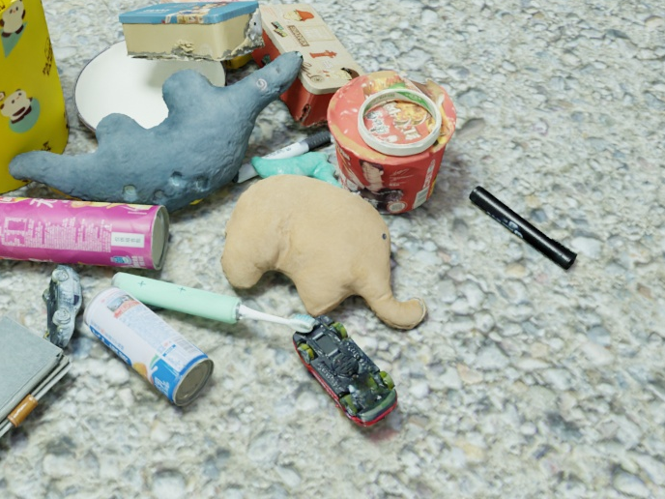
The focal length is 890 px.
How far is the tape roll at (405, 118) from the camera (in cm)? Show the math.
Endpoints: (357, 121), (442, 121)
Physical span ≈ 8.8 cm
Span in the image = 442 - 357 = 85 px
Distance from the camera = focal length * physical span / span in the image = 890 * 8.8 / 85 = 92.1 cm
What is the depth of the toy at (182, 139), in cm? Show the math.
Endpoints: (48, 186), (301, 54)
Physical span ≈ 32.0 cm
Span in the image = sqrt((301 - 48)^2 + (186 - 54)^2) = 285 px
Distance from the camera = focal length * physical span / span in the image = 890 * 32.0 / 285 = 99.9 cm
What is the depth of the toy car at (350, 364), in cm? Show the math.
Endpoints: (315, 317), (393, 410)
Physical span ≈ 11.4 cm
Span in the image = sqrt((393 - 315)^2 + (410 - 317)^2) = 121 px
Distance from the camera = focal length * physical span / span in the image = 890 * 11.4 / 121 = 83.9 cm
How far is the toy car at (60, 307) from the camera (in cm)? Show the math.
Endpoints: (73, 269), (50, 341)
Physical span ≈ 7.8 cm
Span in the image = sqrt((73 - 50)^2 + (341 - 269)^2) = 76 px
Distance from the camera = focal length * physical span / span in the image = 890 * 7.8 / 76 = 91.3 cm
